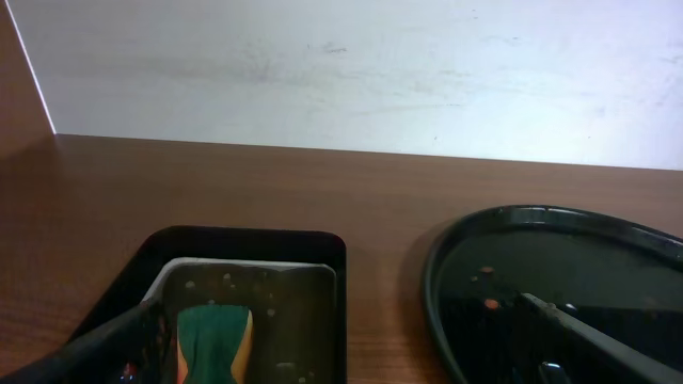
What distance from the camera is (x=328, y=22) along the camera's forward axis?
537mm

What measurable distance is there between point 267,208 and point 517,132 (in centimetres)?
45.0

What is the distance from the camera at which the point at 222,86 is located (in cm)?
59.3

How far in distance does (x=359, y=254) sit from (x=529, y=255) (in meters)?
0.192

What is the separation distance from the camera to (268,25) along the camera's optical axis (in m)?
0.543

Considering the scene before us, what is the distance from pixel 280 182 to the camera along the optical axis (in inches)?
20.49

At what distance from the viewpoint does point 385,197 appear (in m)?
0.496

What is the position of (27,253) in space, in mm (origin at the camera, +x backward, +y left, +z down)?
(-364, 336, 65)

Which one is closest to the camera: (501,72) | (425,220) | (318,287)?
(318,287)

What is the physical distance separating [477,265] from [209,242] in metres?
0.281

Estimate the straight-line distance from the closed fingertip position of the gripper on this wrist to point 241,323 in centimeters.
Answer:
19.3

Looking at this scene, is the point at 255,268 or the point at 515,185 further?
the point at 515,185

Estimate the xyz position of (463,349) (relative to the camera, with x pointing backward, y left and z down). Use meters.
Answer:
(-0.276, -0.096, 0.126)

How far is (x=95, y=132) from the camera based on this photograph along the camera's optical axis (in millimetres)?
647

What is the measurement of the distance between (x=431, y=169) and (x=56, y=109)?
2.255 ft

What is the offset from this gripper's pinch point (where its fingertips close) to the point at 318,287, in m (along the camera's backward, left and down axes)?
(-0.236, 0.023, 0.057)

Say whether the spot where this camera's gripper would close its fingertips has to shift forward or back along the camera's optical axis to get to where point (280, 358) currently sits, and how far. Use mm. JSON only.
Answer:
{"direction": "forward", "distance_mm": 170}

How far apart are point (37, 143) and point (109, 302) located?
1.719 ft

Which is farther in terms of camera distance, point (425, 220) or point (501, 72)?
point (501, 72)

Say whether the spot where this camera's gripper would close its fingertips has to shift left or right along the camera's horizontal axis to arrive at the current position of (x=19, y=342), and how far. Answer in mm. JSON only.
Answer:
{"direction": "left", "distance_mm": 256}

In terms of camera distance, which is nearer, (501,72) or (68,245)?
(68,245)

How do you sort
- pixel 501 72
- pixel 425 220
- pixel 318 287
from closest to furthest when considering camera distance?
1. pixel 318 287
2. pixel 425 220
3. pixel 501 72

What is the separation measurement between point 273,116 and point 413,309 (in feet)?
1.392

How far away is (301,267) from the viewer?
353mm

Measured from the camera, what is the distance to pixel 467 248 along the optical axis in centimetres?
39.3

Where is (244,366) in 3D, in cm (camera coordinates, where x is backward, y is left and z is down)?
(-25.2, 7.2, 12.7)

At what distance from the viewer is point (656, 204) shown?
0.512 meters
